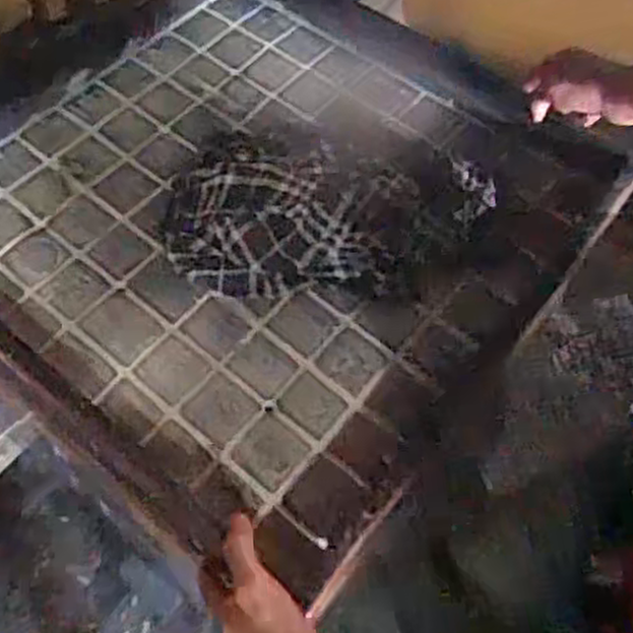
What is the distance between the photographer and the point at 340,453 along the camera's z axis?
2.265 ft

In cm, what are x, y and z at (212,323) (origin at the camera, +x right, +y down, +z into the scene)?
(-9.8, 0.6, 73.7)

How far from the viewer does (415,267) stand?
76.8 centimetres

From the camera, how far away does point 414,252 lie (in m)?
0.77

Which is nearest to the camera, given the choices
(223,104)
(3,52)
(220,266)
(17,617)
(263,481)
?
(263,481)

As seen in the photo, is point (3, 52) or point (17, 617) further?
point (3, 52)

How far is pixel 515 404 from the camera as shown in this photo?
28.05 inches

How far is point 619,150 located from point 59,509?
1.06 meters

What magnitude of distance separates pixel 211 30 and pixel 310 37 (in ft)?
0.41

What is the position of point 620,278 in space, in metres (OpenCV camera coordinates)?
(0.274, -0.036, 0.733)

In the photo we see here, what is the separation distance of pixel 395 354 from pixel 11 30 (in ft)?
4.47

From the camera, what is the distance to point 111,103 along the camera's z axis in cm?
87.3

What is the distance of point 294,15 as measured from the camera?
3.206 feet

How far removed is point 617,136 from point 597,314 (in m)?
0.21

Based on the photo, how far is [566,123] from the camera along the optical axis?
2.777 ft

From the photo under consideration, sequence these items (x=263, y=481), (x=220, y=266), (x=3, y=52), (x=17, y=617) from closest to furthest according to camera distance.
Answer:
(x=263, y=481), (x=220, y=266), (x=17, y=617), (x=3, y=52)

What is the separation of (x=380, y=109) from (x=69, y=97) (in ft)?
1.18

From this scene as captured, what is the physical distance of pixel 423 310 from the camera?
2.481 ft

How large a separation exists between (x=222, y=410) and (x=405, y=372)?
17.1 centimetres

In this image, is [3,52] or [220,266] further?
[3,52]

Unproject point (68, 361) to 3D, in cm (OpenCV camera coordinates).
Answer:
(-22.2, 3.9, 69.3)

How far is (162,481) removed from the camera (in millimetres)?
659

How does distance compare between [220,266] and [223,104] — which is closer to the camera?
[220,266]
